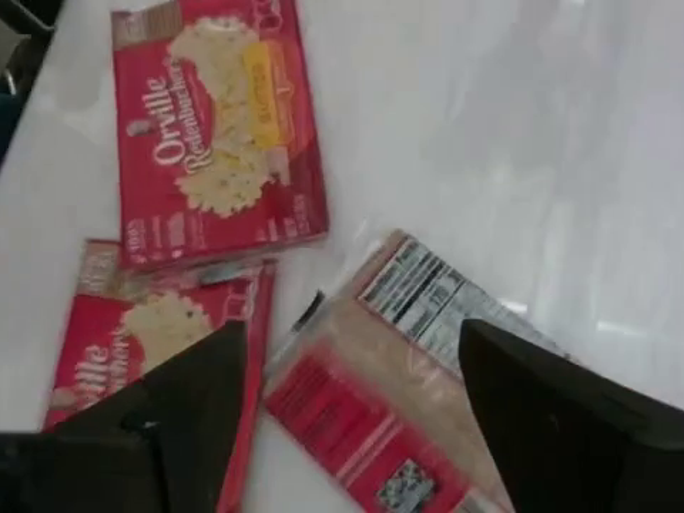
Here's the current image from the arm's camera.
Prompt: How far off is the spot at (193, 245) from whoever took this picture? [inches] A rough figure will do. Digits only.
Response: 9

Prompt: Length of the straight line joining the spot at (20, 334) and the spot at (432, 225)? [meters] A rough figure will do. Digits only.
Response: 0.23

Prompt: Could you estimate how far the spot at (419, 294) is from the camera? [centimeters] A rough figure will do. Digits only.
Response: 21

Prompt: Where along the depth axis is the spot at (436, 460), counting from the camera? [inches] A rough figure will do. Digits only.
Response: 7

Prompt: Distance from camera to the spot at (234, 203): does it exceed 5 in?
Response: yes

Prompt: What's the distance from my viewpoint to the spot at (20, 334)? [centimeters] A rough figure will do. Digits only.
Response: 24

